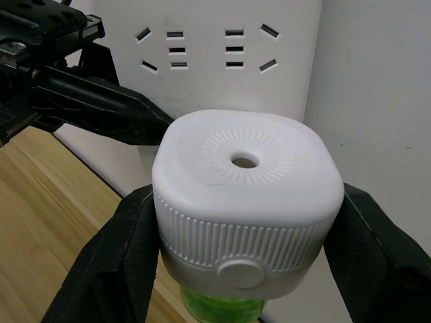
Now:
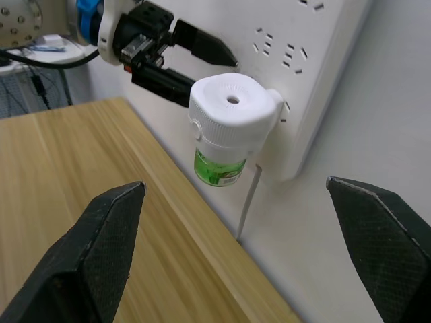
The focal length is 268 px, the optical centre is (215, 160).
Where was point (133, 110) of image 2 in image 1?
hidden
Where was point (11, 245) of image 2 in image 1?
out of view
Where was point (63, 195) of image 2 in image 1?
out of view
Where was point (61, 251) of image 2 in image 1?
on the gripper
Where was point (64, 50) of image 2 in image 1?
out of view
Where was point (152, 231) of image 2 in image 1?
hidden
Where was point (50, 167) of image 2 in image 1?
out of view
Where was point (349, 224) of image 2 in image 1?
on the gripper
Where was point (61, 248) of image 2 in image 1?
on the gripper
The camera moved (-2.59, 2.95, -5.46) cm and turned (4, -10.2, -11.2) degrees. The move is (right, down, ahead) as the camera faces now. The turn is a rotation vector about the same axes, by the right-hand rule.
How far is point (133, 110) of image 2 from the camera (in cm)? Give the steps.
In image 1: hidden, so can't triangulate
Depth ≈ 59.6 cm
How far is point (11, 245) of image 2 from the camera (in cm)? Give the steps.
In image 1: out of view, so can't triangulate
Depth ≈ 35.0 cm
